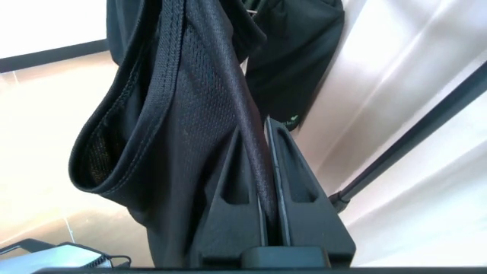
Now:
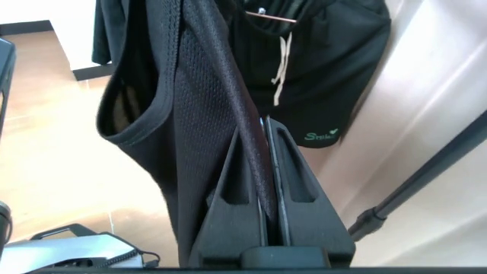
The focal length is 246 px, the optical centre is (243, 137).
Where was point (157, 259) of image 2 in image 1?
[128, 261]
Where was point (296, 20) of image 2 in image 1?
[256, 11]
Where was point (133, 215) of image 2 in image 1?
[94, 217]
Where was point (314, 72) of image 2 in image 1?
[275, 62]
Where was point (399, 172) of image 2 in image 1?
[353, 151]
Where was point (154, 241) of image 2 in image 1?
[119, 243]
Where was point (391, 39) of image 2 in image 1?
[344, 29]
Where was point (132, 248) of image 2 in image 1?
[99, 255]
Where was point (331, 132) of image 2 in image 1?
[292, 119]
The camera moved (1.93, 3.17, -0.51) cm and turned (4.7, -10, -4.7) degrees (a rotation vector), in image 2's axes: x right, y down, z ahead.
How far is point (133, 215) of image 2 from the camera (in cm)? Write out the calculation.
In image 1: (94, 217)
Lens distortion: small
Corrected for the turn = (94, 217) rotated by (-4.7, 10, 4.7) degrees = (138, 222)
Shift in y = 222 - 215 = 7 px, too small to triangulate
Depth by eye ≈ 105.3 cm
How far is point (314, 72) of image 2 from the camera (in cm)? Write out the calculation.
In image 1: (275, 62)
Lens distortion: small
Corrected for the turn = (275, 62) rotated by (-4.7, 10, 4.7) degrees = (324, 86)
Shift in y = 86 - 72 = 14 px
Pixels from centre = 86 - 137 = -51 px
Depth = (focal length * move down - pixels from centre * move ahead) / shift = (246 * 3.17 - (-51) * (-0.51)) / 14 = (779.82 - 26.01) / 14 = 753.81 / 14 = 53.8 cm
